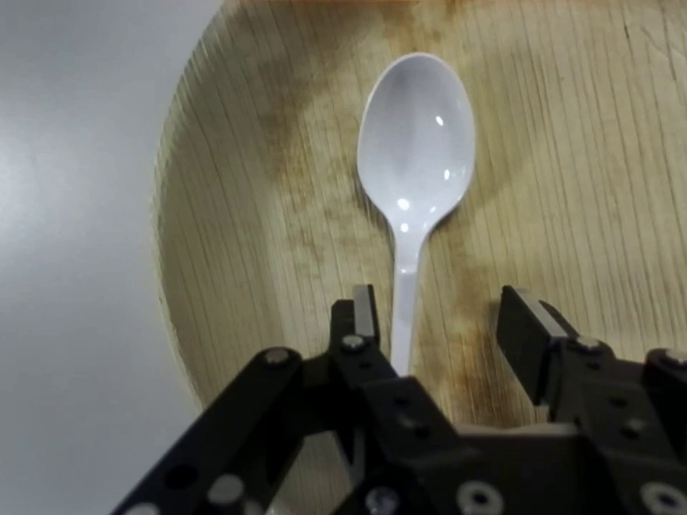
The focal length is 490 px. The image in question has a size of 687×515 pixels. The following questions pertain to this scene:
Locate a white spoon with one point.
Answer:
(418, 143)

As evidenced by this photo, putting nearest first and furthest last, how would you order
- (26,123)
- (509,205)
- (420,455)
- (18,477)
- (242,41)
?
(420,455) < (242,41) < (509,205) < (26,123) < (18,477)

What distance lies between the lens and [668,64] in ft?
0.477

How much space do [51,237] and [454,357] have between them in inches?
7.41

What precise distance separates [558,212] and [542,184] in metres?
0.011

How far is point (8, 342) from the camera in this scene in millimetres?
251

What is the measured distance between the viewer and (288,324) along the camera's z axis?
0.663 ft

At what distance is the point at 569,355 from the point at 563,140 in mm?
76

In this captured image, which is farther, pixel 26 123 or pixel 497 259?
pixel 26 123

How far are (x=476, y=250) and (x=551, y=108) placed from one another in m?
0.053

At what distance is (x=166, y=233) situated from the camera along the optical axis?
0.177m

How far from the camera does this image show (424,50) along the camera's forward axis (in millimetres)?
158

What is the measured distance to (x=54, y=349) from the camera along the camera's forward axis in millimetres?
244

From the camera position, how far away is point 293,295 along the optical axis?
0.198m

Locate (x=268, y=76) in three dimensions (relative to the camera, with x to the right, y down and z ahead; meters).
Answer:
(-0.024, -0.059, 0.160)

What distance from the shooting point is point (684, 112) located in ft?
0.486

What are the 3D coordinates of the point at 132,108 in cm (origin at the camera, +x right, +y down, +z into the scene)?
(-8.6, -6.1, 20.1)

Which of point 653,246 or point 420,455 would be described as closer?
point 420,455
